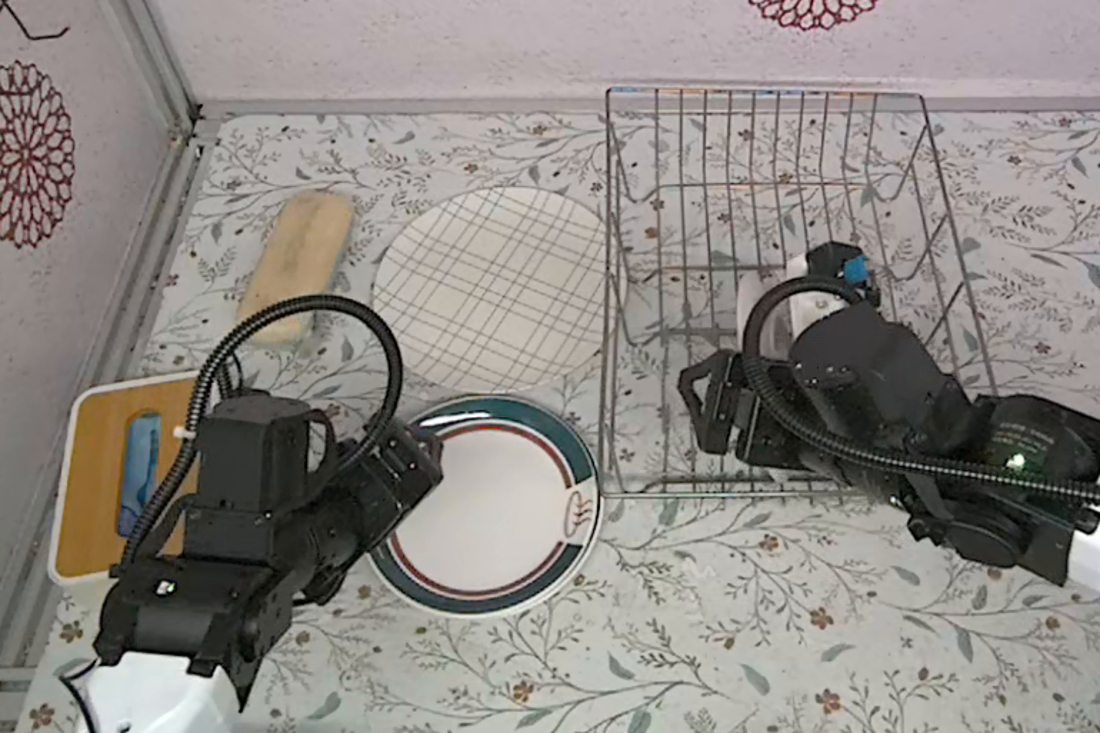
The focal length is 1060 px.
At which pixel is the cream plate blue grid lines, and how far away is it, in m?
(486, 289), 1.073 m
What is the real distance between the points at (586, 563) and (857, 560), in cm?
23.1
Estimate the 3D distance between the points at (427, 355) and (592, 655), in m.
0.32
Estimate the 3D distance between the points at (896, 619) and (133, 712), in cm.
58.8
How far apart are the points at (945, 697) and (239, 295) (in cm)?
74.6
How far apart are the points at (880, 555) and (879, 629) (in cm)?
6.2
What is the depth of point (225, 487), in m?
0.60
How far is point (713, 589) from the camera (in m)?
0.89
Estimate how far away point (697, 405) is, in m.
0.71
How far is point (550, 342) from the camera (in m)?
1.03
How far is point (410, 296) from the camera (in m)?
1.07
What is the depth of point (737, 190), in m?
1.15
